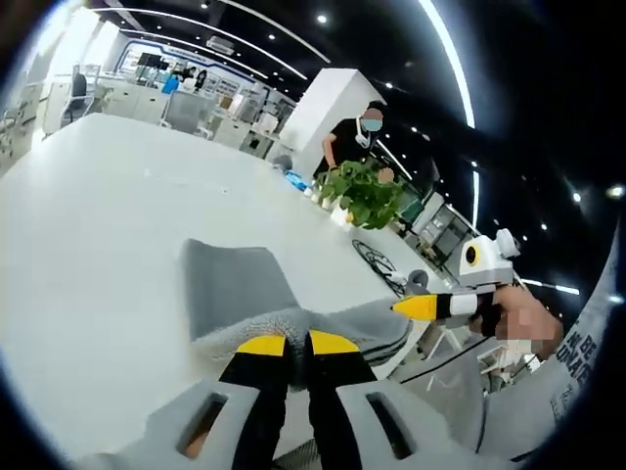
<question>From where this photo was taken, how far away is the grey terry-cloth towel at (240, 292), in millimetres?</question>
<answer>288mm or so.</answer>
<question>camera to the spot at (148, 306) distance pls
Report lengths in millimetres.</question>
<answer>Close to 189mm.</answer>
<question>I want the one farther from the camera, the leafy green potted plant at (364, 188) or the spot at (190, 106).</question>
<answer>The spot at (190, 106) is the farther one.</answer>
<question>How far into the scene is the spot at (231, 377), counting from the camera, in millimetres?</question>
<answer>Roughly 63mm from the viewpoint.</answer>
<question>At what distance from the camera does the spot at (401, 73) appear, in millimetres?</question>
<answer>Maybe 2437mm.</answer>
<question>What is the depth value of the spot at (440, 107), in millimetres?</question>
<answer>Looks like 2514mm.</answer>
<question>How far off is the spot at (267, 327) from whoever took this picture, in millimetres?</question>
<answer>Approximately 109mm.</answer>
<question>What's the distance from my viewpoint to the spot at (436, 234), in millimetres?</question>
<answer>The depth is 5536mm.</answer>
